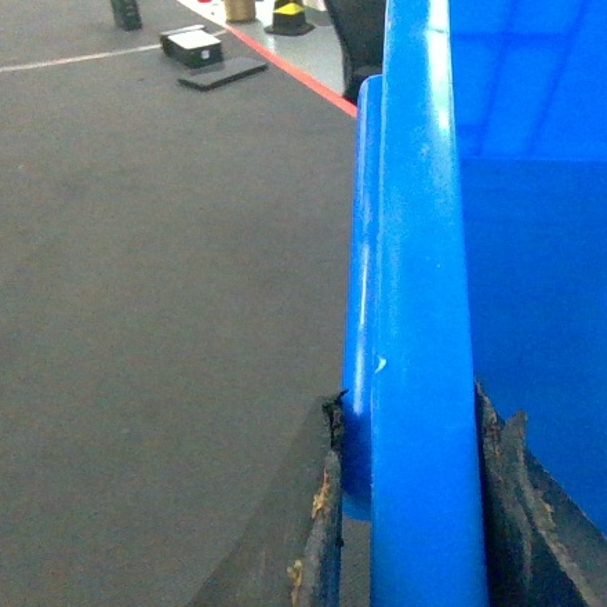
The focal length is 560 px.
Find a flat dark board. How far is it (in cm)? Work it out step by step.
Location: (222, 76)
Edges: (183, 85), (264, 60)
Span in the image = √((264 − 183)² + (85 − 60)²) = 85 px
Actual span ≈ 16.5 cm
Distance from the camera = focal length × actual span ÷ span in the image = 560 × 16.5 ÷ 85 = 108.7 cm
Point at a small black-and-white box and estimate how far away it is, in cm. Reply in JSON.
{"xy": [192, 46], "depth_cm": 106.2}
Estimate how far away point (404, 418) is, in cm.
8.2
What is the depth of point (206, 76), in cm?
101.8
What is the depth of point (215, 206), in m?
0.702
